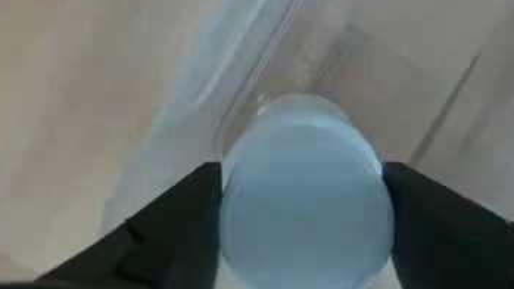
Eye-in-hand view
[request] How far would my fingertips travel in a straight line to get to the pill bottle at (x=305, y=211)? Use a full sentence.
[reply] The pill bottle at (x=305, y=211) lies roughly 1.4 centimetres from the fingertips.
